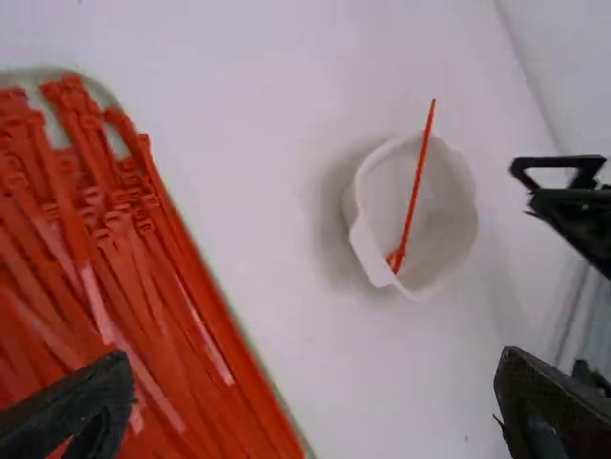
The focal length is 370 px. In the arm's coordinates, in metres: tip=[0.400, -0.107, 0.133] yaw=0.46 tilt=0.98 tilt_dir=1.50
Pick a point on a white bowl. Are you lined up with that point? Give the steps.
White bowl: pixel (376, 198)
Where the gripper would land if it went straight down: (155, 366)
Error right in the image ~ 0.202 m
Error up in the image ~ 0.163 m
Image right, in the arm's axes = (cos(yaw), sin(yaw)) = (cos(0.46), sin(0.46)) = (0.896, 0.444)
Image up, in the arm's axes = (-sin(yaw), cos(yaw)) = (-0.444, 0.896)
Move = error right * image right + error up * image up = 0.202 * (0.896, 0.444) + 0.163 * (-0.444, 0.896) = (0.109, 0.236) m
New position = tip + move = (0.400, -0.107) + (0.109, 0.236) = (0.509, 0.129) m
Distance to move = sqrt(0.109**2 + 0.236**2) = 0.260 m
Lined up (within 0.02 m)? 0.260 >= 0.02, so no
